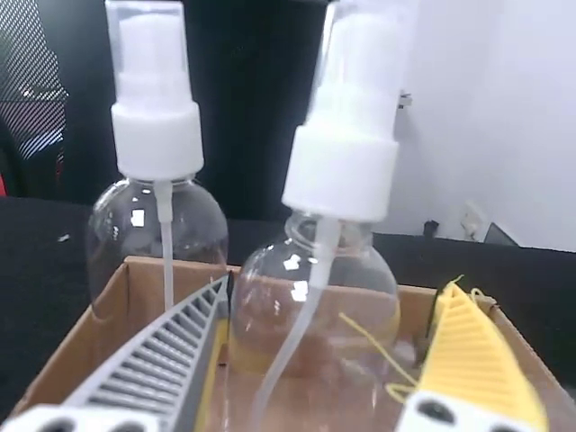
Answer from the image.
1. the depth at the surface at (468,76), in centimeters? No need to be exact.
about 119 centimeters
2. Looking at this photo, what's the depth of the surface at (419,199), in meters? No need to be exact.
about 1.46 meters
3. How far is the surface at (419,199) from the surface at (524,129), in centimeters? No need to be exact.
about 49 centimeters
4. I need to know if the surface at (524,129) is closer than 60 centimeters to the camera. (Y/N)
N
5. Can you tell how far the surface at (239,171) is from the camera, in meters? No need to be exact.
about 0.47 meters
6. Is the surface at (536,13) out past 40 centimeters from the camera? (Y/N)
Y
